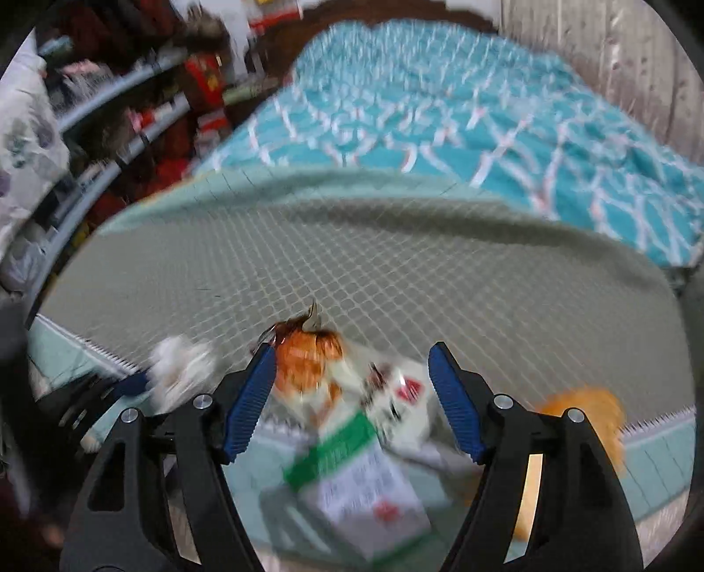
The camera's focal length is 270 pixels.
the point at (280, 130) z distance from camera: 52.2 cm
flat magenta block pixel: No flat magenta block in view
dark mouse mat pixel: Not in frame
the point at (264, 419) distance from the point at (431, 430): 10.9 cm
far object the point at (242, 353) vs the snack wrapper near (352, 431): The point at (242, 353)
